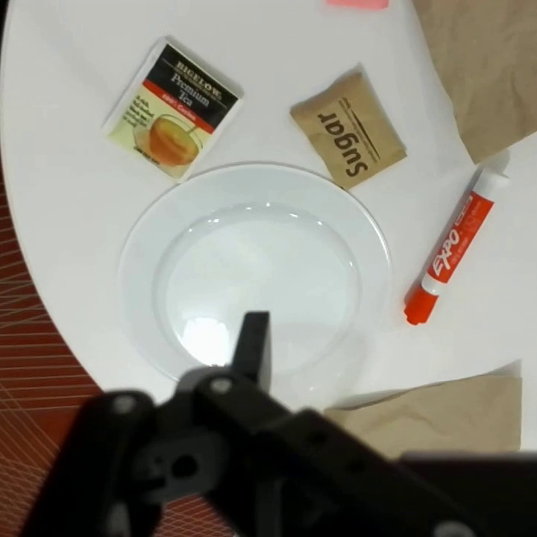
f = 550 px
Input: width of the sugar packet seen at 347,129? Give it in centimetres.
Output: 4.7 cm
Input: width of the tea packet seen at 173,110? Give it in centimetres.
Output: 5.0 cm
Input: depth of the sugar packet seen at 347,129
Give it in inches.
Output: 13.0 in
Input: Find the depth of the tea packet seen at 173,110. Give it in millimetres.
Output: 309 mm
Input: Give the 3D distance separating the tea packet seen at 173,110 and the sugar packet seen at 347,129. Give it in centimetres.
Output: 10.2 cm
